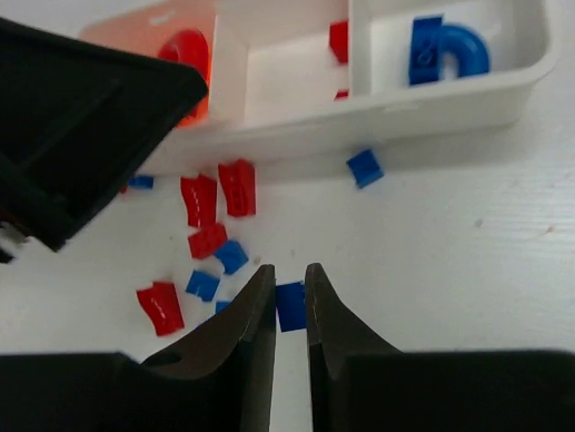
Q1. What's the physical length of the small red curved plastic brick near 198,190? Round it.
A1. 3 centimeters

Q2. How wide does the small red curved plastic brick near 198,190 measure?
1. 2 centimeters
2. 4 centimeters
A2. 1. 2 centimeters

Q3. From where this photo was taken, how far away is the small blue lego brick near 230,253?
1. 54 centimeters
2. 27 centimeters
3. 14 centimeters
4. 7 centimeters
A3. 2. 27 centimeters

